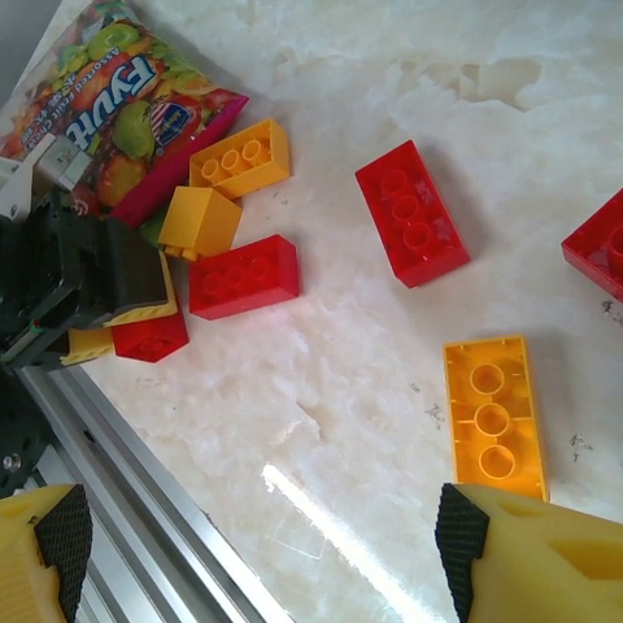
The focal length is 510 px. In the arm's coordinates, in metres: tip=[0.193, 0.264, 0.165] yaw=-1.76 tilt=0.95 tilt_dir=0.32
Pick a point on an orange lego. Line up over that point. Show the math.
Orange lego: pixel (496, 415)
Going straight down, the gripper lands at: (470, 500)
Offset right in the image ≈ 0.019 m
Offset up in the image ≈ 0.031 m
Image right, in the arm's axes = (cos(yaw), sin(yaw)) = (cos(-1.76), sin(-1.76)) = (-0.188, -0.982)
Image up, in the arm's axes = (-sin(yaw), cos(yaw)) = (0.982, -0.188)
Move = offset right * image right + offset up * image up = 0.019 * (-0.188, -0.982) + 0.031 * (0.982, -0.188) = (0.027, -0.024) m
Goal = tip + move = (0.193, 0.264) + (0.027, -0.024) = (0.220, 0.240) m
Length of the move = sqrt(0.027^2 + (-0.024)^2) = 0.036 m
Lined up to begin with (within 0.02 m)? 0.036 >= 0.02, so no
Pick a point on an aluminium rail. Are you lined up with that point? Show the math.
Aluminium rail: pixel (147, 508)
Going straight down, the gripper lands at: (470, 500)
Offset right in the image ≈ -0.197 m
Offset up in the image ≈ -0.003 m
Image right, in the arm's axes = (cos(yaw), sin(yaw)) = (cos(-1.76), sin(-1.76)) = (-0.188, -0.982)
Image up, in the arm's axes = (-sin(yaw), cos(yaw)) = (0.982, -0.188)
Move = offset right * image right + offset up * image up = -0.197 * (-0.188, -0.982) + (-0.003) * (0.982, -0.188) = (0.034, 0.194) m
Goal = tip + move = (0.193, 0.264) + (0.034, 0.194) = (0.227, 0.458) m
Length of the move = sqrt(0.034^2 + 0.194^2) = 0.197 m
Lined up (within 0.02 m)? 0.197 >= 0.02, so no
